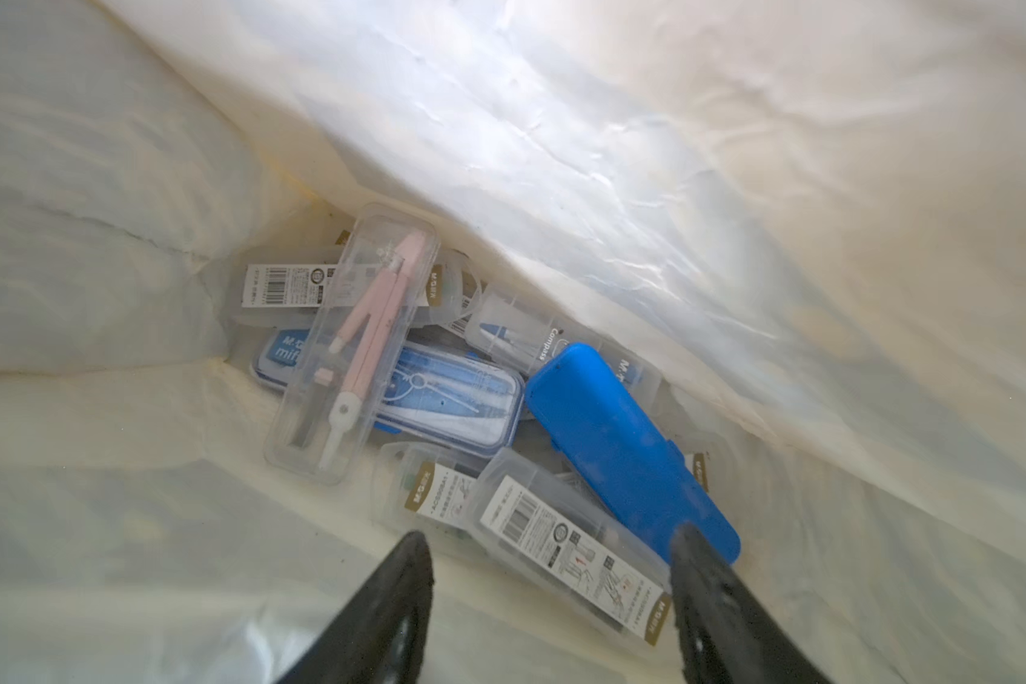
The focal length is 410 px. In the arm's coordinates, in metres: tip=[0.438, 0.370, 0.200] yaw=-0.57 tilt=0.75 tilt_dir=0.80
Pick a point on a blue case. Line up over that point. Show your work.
Blue case: at (630, 454)
Spot straight below the gripper: (509, 490)
Error right in the picture ≈ 0.061 m
Error up in the picture ≈ 0.016 m
Picture right, in the arm's axes = (cos(yaw), sin(yaw)) = (cos(-0.57), sin(-0.57)) = (0.842, -0.540)
Picture up, in the arm's axes = (-sin(yaw), cos(yaw)) = (0.540, 0.842)
Move = error right × picture right + error up × picture up = 0.061 × (0.842, -0.540) + 0.016 × (0.540, 0.842) = (0.060, -0.019) m
New position = tip + move = (0.438, 0.370) + (0.060, -0.019) = (0.498, 0.351) m
Distance to move = √(0.060² + (-0.019)²) = 0.063 m
Lined up to begin with (within 0.02 m)? 0.063 ≥ 0.02, so no
